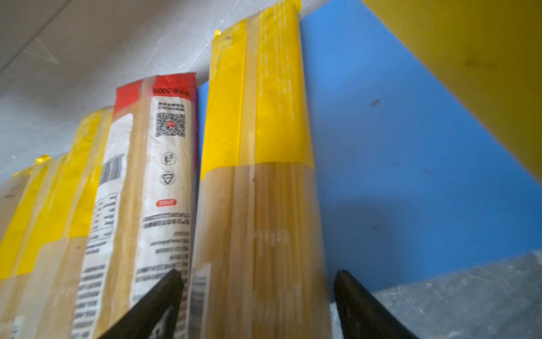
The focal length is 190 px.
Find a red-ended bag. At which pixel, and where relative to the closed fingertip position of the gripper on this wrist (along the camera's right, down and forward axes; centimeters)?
[158, 176], offset (-7.4, -4.6, 4.6)

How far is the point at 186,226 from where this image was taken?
13.2cm

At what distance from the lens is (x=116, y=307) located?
0.353 ft

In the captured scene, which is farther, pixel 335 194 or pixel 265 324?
pixel 335 194

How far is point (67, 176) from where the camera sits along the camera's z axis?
0.611ft

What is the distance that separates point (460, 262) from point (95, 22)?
0.406 m

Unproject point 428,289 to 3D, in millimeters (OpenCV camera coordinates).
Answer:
(168, 112, 188)

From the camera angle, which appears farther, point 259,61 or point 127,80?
point 127,80

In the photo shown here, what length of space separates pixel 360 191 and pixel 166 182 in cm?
13.0

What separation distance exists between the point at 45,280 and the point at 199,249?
140 millimetres

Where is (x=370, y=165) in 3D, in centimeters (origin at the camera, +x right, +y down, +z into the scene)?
(6.5, -0.2, 11.2)

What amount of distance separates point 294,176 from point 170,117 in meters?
0.123

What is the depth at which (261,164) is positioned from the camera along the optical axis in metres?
0.103

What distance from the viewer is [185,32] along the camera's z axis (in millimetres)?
280

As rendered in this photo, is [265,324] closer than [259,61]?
Yes

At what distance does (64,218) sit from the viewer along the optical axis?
161mm

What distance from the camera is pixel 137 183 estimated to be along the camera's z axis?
0.140 meters

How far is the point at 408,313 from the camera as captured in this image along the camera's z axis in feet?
0.617
